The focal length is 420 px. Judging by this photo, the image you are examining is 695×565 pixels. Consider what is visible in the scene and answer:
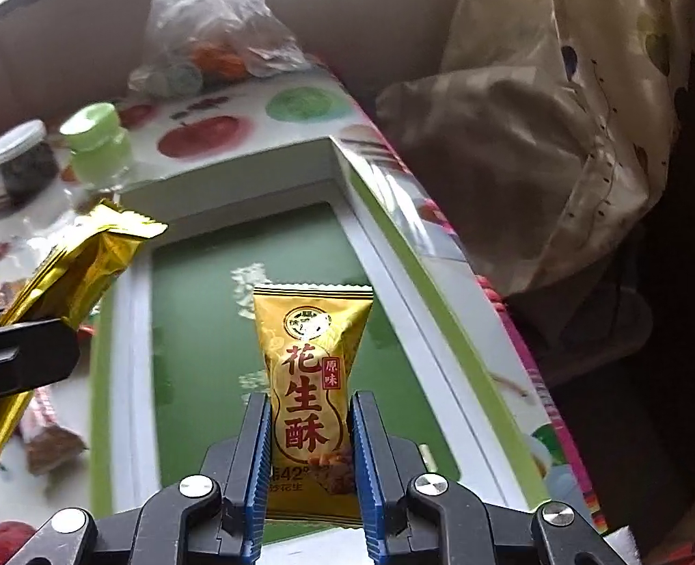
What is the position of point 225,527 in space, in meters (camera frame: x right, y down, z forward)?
(-0.023, 0.048, 0.069)

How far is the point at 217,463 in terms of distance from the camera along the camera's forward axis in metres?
0.085

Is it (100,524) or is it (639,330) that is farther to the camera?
(639,330)

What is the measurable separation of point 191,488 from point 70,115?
622 millimetres

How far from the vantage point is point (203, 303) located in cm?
21.8

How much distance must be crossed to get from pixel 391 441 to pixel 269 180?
0.215 metres

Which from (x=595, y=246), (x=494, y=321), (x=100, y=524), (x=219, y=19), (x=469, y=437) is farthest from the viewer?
(x=595, y=246)

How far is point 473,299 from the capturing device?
0.217m

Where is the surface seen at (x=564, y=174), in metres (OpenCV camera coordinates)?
(0.281, -0.139, 0.477)

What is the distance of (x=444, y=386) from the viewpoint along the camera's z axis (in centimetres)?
17.6

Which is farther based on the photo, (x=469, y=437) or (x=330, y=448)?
(x=469, y=437)

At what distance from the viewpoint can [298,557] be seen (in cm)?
13.0

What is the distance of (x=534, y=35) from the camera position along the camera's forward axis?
503 millimetres

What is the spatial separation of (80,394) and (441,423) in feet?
0.583

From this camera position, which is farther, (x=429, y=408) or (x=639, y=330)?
(x=639, y=330)

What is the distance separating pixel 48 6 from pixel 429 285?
66.4 cm

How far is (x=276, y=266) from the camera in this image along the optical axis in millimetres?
234

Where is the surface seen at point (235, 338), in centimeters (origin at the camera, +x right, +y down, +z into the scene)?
(-5.5, 2.8, 20.1)

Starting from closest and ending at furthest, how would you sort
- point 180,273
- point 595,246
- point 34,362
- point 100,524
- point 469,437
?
point 100,524 < point 34,362 < point 469,437 < point 180,273 < point 595,246

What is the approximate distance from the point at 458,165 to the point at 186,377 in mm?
474

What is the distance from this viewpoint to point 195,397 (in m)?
0.179

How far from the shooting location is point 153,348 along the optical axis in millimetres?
198

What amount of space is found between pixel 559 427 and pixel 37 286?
210 millimetres
